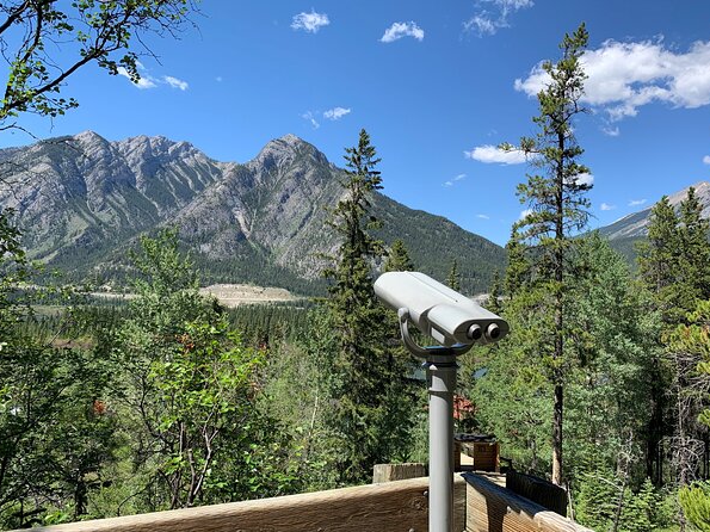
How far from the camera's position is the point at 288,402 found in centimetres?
1864

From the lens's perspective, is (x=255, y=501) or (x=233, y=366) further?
(x=233, y=366)

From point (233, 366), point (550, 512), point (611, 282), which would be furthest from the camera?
point (611, 282)

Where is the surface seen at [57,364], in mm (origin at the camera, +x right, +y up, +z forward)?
(-3153, -1046, 4638)

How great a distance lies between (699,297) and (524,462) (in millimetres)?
10969

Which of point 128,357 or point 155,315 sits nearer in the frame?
point 128,357

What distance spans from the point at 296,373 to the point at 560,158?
1557 centimetres

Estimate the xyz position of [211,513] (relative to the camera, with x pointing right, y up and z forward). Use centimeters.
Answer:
(-43, -74, 130)

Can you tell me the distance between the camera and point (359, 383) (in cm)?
1719

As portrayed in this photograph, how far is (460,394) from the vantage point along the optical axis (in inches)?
1107

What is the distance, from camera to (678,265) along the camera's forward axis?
794 inches

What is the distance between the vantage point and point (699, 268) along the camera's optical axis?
63.2ft

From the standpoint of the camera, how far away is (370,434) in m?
16.6

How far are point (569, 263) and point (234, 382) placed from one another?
10.7 m

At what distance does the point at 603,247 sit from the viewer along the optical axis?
63.7ft

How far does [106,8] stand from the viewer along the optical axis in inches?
154

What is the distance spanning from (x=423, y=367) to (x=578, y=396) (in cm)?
1862

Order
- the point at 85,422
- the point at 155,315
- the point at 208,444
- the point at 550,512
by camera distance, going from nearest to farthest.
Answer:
1. the point at 550,512
2. the point at 208,444
3. the point at 85,422
4. the point at 155,315

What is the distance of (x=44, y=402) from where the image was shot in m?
4.60

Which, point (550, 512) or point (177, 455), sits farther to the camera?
point (177, 455)

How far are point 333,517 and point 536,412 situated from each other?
19.2m

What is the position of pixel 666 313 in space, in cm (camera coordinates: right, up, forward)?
(1441, -218, 1964)

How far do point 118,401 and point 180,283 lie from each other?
9.60m
